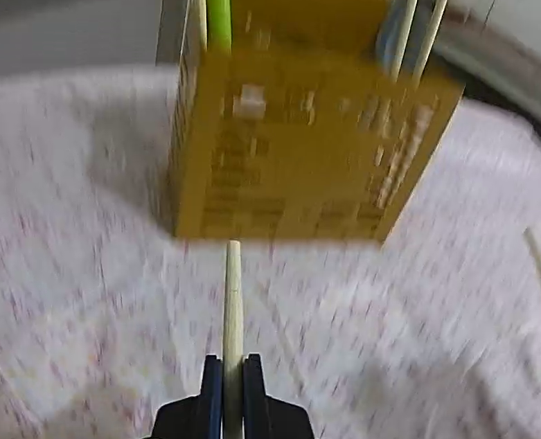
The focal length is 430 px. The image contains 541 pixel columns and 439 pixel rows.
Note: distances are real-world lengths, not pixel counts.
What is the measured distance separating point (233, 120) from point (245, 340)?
0.113 meters

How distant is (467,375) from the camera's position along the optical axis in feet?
0.789

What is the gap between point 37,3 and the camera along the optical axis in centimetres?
75.6

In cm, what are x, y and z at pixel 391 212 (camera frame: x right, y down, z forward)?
(8.2, -0.6, 28.5)

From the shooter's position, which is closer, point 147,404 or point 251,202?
point 147,404

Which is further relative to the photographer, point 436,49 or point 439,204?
point 436,49

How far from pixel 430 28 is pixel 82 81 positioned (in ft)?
0.988

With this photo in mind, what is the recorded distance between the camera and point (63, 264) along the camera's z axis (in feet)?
0.725

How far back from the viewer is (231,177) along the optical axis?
0.233 meters

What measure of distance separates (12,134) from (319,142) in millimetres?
234

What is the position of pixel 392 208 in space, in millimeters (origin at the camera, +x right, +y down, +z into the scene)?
(83, -9, 283)

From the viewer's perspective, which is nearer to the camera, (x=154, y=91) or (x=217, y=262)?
(x=217, y=262)

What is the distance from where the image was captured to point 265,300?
9.55 inches

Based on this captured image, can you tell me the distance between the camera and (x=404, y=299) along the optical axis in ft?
0.894

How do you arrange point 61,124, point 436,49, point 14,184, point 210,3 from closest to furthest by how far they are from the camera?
point 210,3 < point 14,184 < point 61,124 < point 436,49

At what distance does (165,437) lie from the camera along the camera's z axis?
8.0cm

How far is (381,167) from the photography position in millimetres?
253

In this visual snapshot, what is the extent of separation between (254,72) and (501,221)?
0.307m

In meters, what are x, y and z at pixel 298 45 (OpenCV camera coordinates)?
(0.020, -0.113, 0.263)

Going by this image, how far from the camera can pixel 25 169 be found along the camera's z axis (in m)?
0.263

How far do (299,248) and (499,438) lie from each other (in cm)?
18.1

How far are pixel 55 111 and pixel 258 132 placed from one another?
0.206 meters

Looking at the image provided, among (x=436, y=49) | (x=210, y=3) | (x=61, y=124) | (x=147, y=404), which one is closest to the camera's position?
(x=147, y=404)
